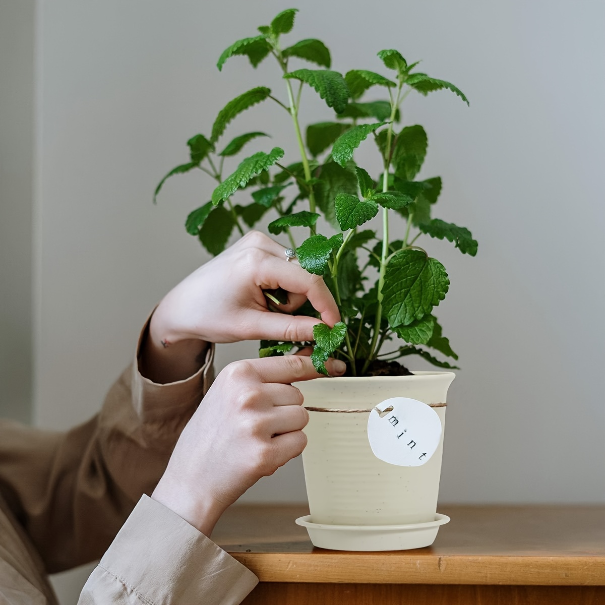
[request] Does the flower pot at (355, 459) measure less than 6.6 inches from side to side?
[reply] Yes.
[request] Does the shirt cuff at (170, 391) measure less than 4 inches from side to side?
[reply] Yes.
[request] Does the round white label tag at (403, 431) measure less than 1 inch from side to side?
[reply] No.
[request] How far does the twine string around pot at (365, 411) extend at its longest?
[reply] Around 4.1 inches.
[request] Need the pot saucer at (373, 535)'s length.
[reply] Around 4.1 inches.
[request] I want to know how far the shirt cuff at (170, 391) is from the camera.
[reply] Around 33.5 inches.
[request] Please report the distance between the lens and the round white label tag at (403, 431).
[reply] Around 27.1 inches.
